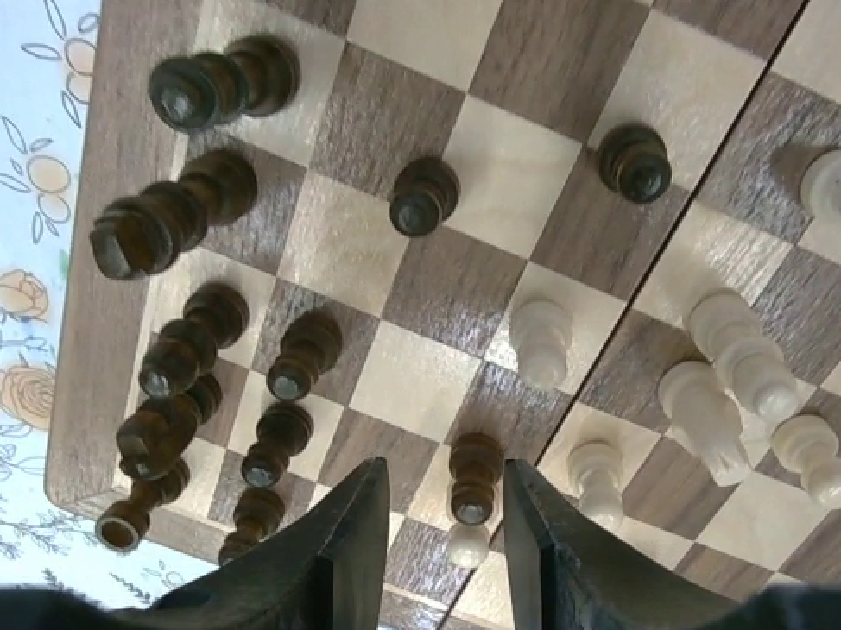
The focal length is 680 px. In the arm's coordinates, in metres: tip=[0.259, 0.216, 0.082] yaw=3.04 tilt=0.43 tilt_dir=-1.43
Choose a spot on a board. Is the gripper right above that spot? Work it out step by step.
Board: at (408, 384)
Where the gripper would land: (461, 385)
Error right in the picture ≈ -0.015 m
Error up in the picture ≈ -0.001 m
Picture right, in the arm's axes = (cos(yaw), sin(yaw)) = (cos(3.04), sin(3.04)) = (-0.995, 0.101)
Picture up, in the arm's axes = (-sin(yaw), cos(yaw)) = (-0.101, -0.995)
Move = error right × picture right + error up × picture up = -0.015 × (-0.995, 0.101) + (-0.001) × (-0.101, -0.995) = (0.015, -0.001) m
New position = tip + move = (0.259, 0.216) + (0.015, -0.001) = (0.274, 0.215) m
Distance to move = √(0.015² + (-0.001)²) = 0.015 m
Lined up (within 0.02 m)? 0.015 < 0.02, so yes
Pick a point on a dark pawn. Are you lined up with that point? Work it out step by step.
Dark pawn: at (475, 466)
Where the gripper would land: (461, 385)
Error right in the picture ≈ 0.005 m
Error up in the picture ≈ -0.021 m
Picture right, in the arm's axes = (cos(yaw), sin(yaw)) = (cos(3.04), sin(3.04)) = (-0.995, 0.101)
Picture up, in the arm's axes = (-sin(yaw), cos(yaw)) = (-0.101, -0.995)
Move = error right × picture right + error up × picture up = 0.005 × (-0.995, 0.101) + (-0.021) × (-0.101, -0.995) = (-0.003, 0.021) m
New position = tip + move = (0.259, 0.216) + (-0.003, 0.021) = (0.256, 0.237) m
Distance to move = √((-0.003)² + 0.021²) = 0.021 m
Lined up (within 0.02 m)? 0.021 ≥ 0.02, so no
